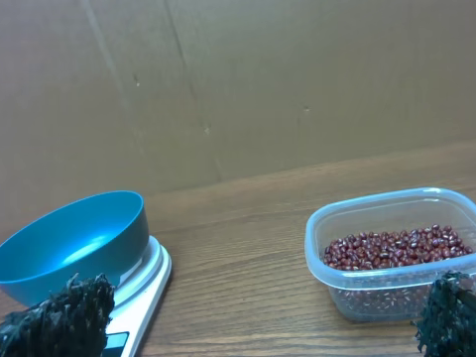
Question: does the scale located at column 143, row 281 fall within 0.45 metres of gripper tips
(Y/N)
Answer: Y

Question: How far must you still advance to be level with the blue bowl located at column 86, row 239?
Answer: 0.285 metres

Question: In the left-right direction, how far is the blue bowl from the fingers?
Answer: Left by 0.253 metres

